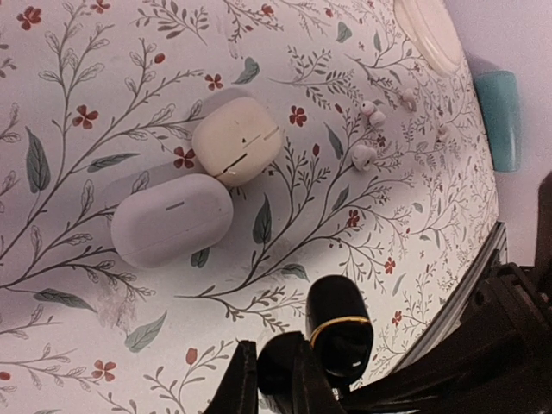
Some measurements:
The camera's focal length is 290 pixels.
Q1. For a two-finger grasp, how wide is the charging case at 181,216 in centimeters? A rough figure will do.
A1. Somewhere near 4 cm.

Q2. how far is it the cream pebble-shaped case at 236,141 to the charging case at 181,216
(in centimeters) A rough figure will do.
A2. About 5 cm.

